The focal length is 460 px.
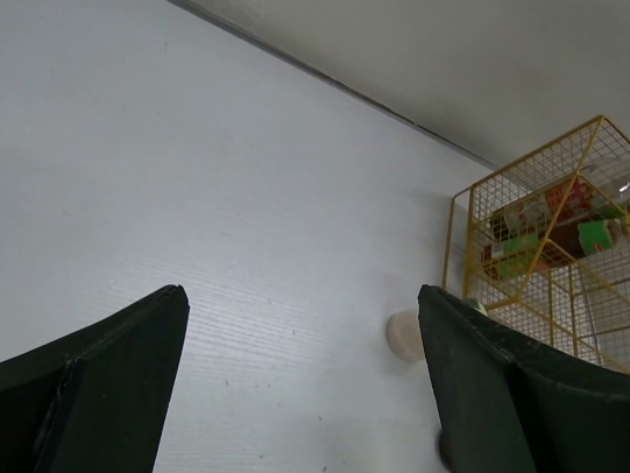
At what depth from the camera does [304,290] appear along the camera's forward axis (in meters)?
0.499

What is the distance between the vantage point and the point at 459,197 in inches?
28.39

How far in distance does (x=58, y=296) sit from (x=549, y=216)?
54.3 cm

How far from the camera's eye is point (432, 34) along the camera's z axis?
1.983 ft

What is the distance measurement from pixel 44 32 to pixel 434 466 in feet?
2.005

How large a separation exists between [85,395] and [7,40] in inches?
18.17

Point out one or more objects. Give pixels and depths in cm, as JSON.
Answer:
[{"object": "cream bottle", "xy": [404, 333], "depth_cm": 52.9}, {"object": "rack", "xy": [468, 251], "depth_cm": 66.3}]

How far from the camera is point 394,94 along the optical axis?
2.304 ft

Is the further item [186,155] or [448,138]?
[448,138]

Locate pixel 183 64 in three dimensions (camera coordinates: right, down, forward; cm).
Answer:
(-14.9, -19.4, 51.7)

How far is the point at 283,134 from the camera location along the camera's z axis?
0.564 metres

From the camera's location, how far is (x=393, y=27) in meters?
0.596

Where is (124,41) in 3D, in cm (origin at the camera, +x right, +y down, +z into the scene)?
(-20.2, -20.7, 48.5)

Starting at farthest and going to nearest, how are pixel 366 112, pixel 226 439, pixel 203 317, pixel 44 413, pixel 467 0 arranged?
1. pixel 366 112
2. pixel 467 0
3. pixel 203 317
4. pixel 226 439
5. pixel 44 413

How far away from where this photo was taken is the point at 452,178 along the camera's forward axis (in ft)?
2.402

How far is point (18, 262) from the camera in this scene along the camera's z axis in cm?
35.9

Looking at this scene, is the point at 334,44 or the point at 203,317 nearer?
the point at 203,317

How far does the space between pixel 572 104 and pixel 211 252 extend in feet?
2.013
